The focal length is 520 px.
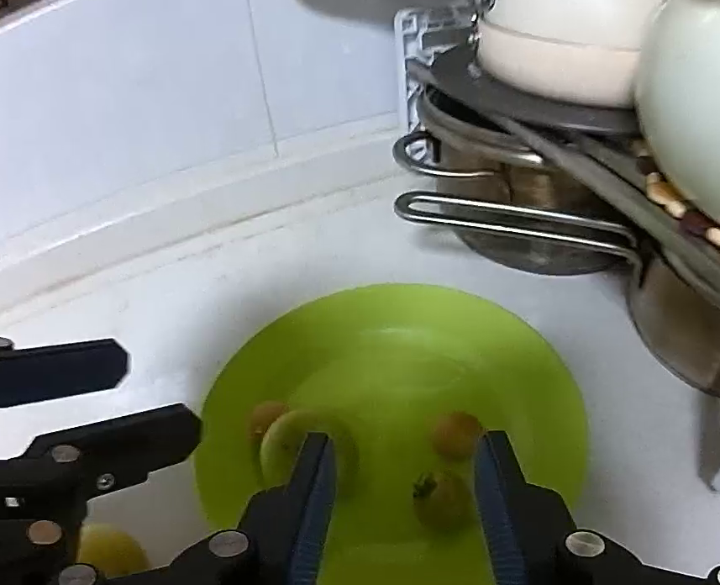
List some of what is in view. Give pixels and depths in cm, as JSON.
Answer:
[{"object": "green apple", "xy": [285, 431], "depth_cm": 24.4}, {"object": "small greenish fruit", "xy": [442, 500], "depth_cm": 22.9}, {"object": "green plate", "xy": [533, 385], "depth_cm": 28.8}]

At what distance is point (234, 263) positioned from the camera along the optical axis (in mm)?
435

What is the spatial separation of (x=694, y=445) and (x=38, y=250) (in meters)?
0.55

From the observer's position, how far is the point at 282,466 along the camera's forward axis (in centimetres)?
23.8

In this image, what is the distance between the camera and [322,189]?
19.38 inches

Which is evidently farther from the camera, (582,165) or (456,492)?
(582,165)

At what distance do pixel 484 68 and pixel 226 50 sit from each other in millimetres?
213

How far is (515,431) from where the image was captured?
0.28 meters

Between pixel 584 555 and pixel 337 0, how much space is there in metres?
0.44

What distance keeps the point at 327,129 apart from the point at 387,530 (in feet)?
1.19

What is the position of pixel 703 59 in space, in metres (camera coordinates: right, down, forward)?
(0.134, -0.095, 0.158)

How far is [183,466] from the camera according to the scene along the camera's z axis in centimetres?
29.1

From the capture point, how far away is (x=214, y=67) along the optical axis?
400 mm

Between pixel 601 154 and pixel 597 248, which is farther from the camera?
pixel 597 248

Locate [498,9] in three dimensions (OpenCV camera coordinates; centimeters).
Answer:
(8.9, -19.1, 30.2)

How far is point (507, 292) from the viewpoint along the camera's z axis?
37.0 centimetres

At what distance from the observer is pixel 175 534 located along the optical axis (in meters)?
0.26

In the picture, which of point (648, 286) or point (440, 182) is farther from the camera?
point (440, 182)
